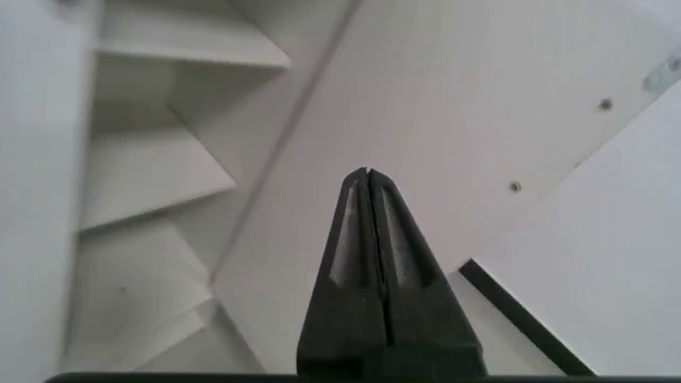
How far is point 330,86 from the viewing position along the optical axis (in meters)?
0.35

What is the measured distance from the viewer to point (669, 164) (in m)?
0.71
